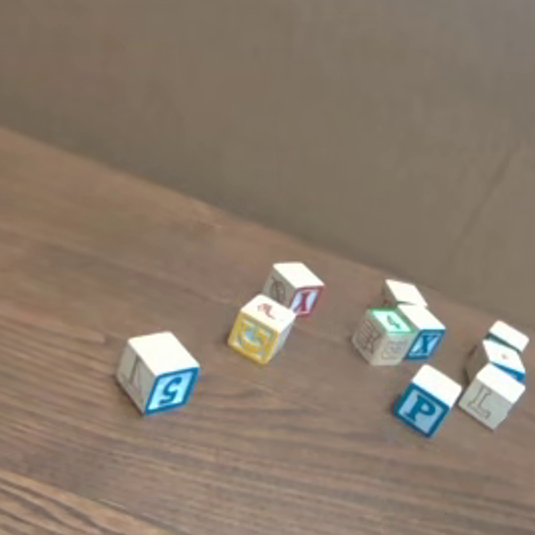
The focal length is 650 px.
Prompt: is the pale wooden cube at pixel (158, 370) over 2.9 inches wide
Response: no

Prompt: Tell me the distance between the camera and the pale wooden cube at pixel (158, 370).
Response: about 13.5 inches

